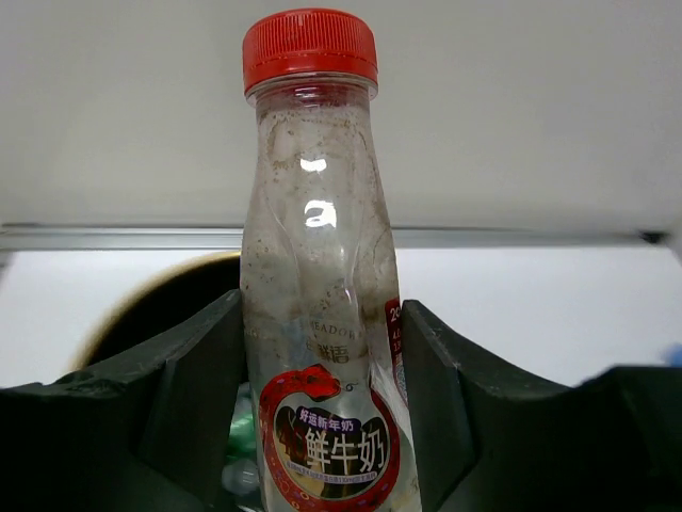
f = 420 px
Operator: Judge whether the surface at column 518, row 251 lies more than 50in away from the camera.
Robot: No
Operator: farther from camera: the surface at column 497, row 140 than the surface at column 486, row 258?
Robot: No
Operator: From where this photo was taken, how far away is the surface at column 178, row 21? A rough figure will do.
Robot: 17in
Operator: Please tell me the depth of the surface at column 574, row 330 as seen from the camera. A rough figure will do.
Robot: 25in
Operator: Now find how far the surface at column 598, row 210 is from the surface at column 497, row 140. A rough figure will do.
Robot: 11in
Operator: 40in: is the surface at column 598, row 210 farther than that from the camera?
Robot: No
Operator: please estimate depth for the surface at column 173, row 217
A rough figure will do.
Robot: 26in
